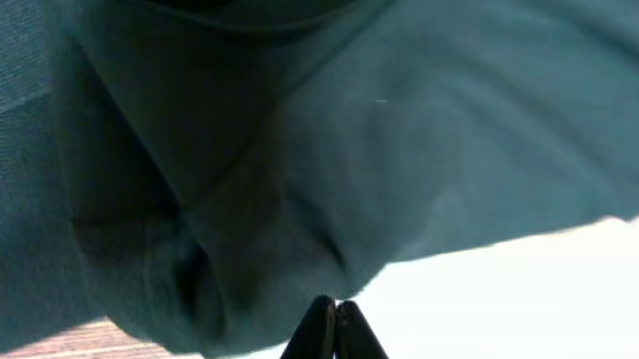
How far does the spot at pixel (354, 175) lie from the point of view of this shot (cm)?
The depth is 14.0 cm.
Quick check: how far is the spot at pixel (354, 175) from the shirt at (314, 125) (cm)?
Roughly 2.4 cm in a straight line.
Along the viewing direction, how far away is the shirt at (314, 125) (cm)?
About 13.2 cm.
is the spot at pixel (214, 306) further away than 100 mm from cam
Yes
